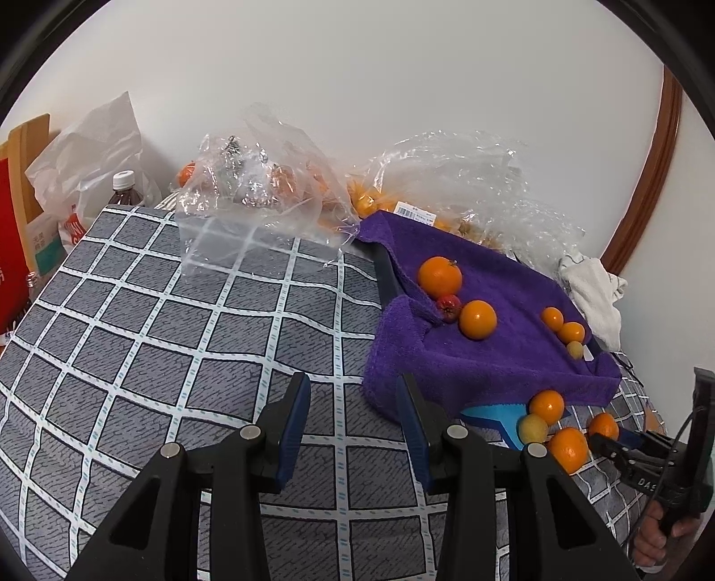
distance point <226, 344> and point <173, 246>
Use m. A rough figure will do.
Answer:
Approx. 0.11 meters
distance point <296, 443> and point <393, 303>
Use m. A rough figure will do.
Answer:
Approx. 0.11 meters
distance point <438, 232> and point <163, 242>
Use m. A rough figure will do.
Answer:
Approx. 0.30 meters
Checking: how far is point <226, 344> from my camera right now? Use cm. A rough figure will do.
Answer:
Approx. 15 centimeters
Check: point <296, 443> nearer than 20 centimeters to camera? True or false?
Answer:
True
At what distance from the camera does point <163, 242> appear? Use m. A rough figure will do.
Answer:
Approx. 0.19 meters
